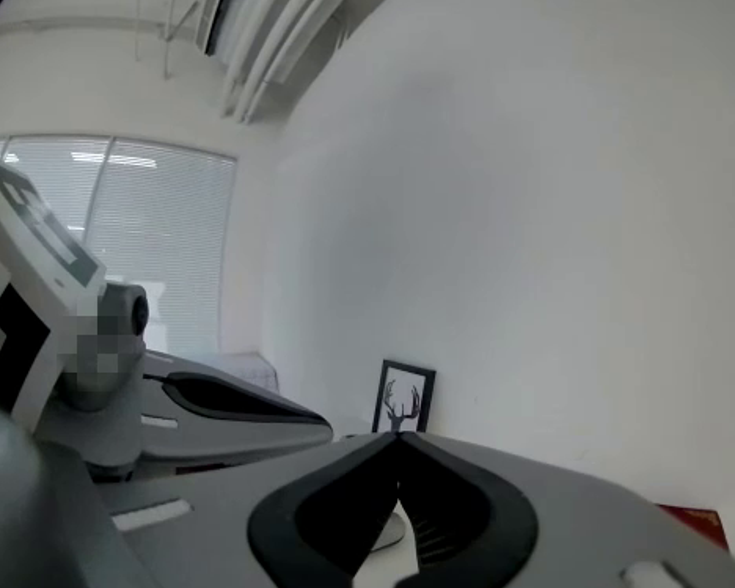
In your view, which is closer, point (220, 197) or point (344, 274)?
point (344, 274)

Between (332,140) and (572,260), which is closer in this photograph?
(572,260)

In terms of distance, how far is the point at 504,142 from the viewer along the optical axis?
372 mm

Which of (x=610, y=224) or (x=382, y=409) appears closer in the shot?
(x=610, y=224)

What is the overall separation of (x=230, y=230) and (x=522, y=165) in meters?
2.099

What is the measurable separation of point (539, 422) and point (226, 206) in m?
2.349

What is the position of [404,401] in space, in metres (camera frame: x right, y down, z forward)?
(0.080, 0.241, 0.495)

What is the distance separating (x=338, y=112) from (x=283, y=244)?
0.768m

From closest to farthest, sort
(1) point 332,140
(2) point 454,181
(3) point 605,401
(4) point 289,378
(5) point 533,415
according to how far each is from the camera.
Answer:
1. (3) point 605,401
2. (5) point 533,415
3. (2) point 454,181
4. (1) point 332,140
5. (4) point 289,378

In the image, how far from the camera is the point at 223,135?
5.914 ft

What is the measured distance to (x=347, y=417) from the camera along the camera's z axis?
2.363ft

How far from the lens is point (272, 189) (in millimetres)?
1836

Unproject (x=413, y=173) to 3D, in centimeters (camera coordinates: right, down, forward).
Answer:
(11.0, -30.4, 56.3)

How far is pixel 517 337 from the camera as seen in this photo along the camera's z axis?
336 mm

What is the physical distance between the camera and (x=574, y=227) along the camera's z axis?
0.908ft

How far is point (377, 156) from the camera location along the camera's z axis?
27.43 inches

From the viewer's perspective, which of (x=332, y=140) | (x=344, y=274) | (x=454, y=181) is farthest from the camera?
(x=332, y=140)

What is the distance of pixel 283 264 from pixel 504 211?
1217mm

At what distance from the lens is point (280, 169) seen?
1.706 metres

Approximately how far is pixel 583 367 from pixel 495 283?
0.196 m

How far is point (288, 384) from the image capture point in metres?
1.203

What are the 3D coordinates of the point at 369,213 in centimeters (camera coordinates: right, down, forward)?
(0.4, -24.1, 69.9)

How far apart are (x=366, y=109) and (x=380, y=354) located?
0.869m
